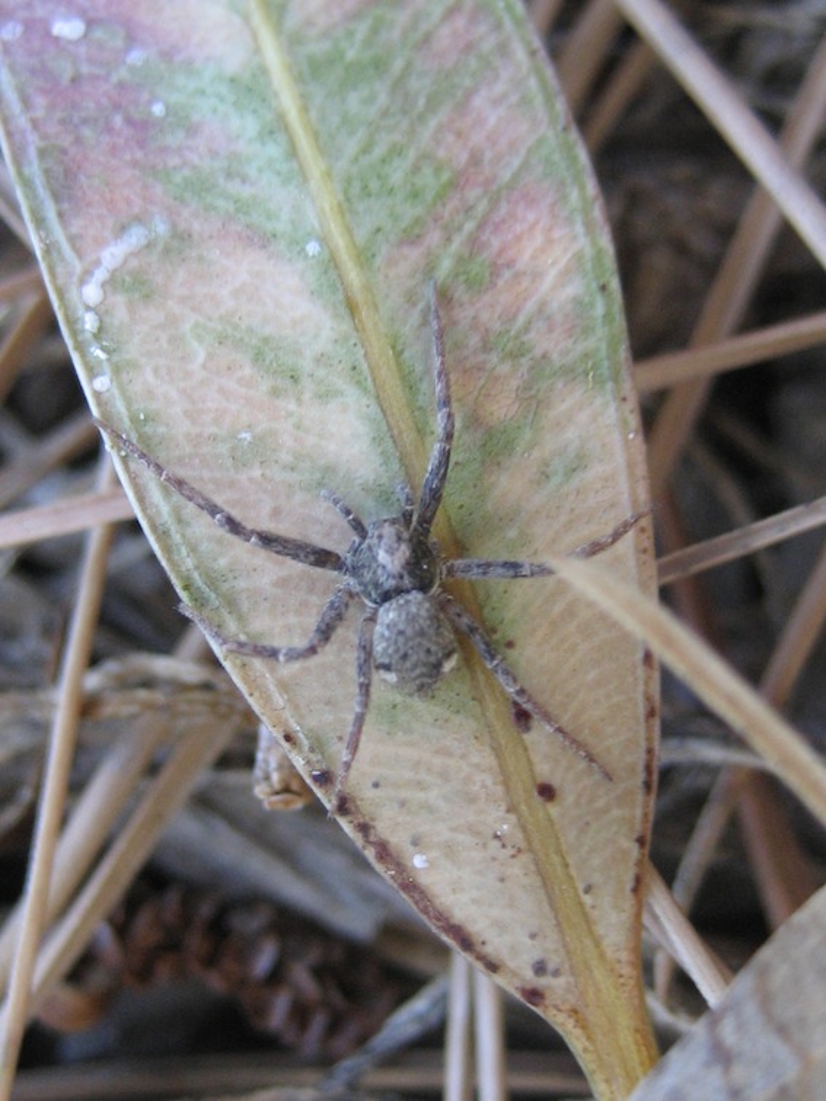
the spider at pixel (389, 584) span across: 0.018 m
